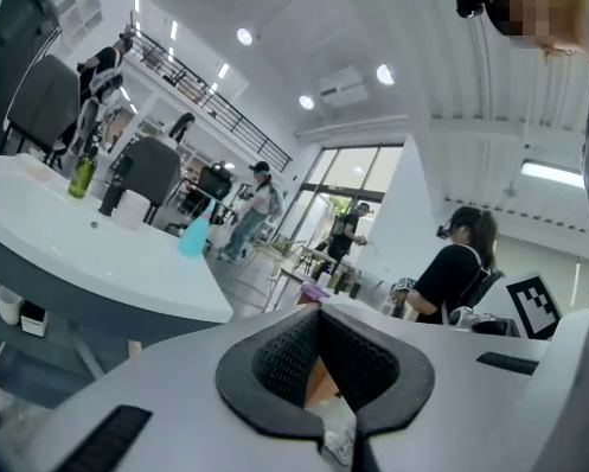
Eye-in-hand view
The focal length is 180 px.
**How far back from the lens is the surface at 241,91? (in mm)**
It's 5107 millimetres away.

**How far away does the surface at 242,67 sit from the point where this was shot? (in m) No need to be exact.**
4.65 metres.

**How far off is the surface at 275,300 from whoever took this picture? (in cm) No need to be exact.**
Its depth is about 188 centimetres.

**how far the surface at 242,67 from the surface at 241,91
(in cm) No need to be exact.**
Looks like 94 centimetres.

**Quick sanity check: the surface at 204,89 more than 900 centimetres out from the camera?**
Nope

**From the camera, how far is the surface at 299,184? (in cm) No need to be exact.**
Close to 633 centimetres.

